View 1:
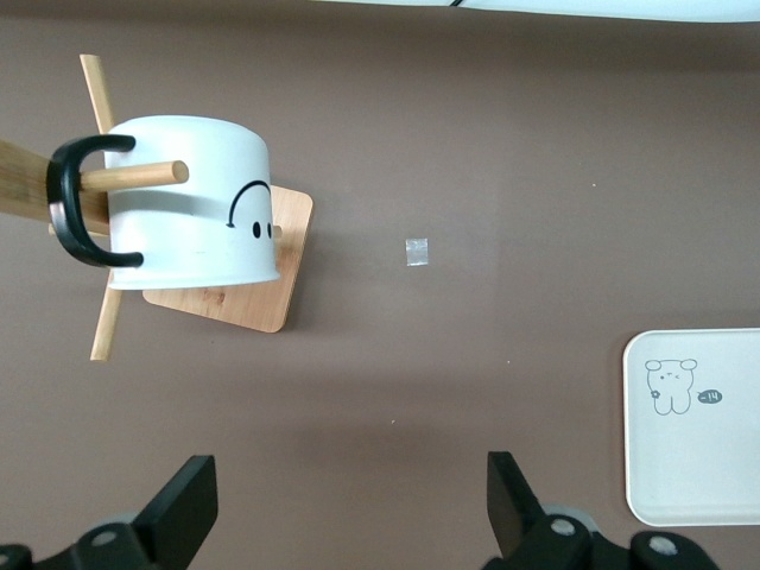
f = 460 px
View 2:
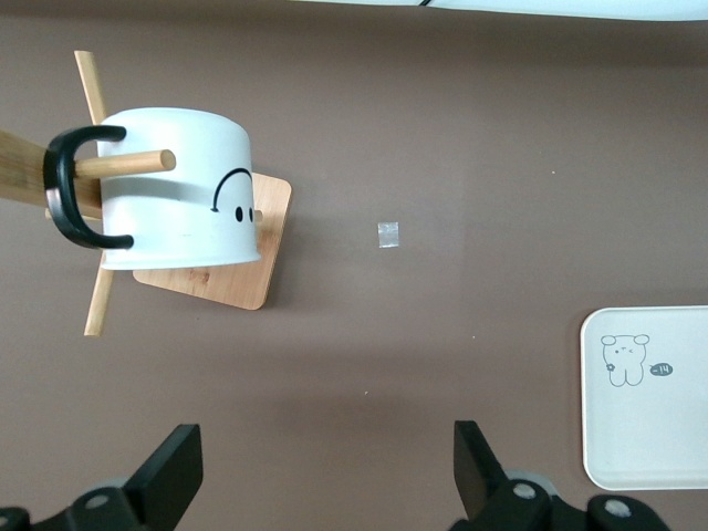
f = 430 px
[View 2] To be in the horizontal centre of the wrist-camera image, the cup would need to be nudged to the right.
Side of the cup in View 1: left.
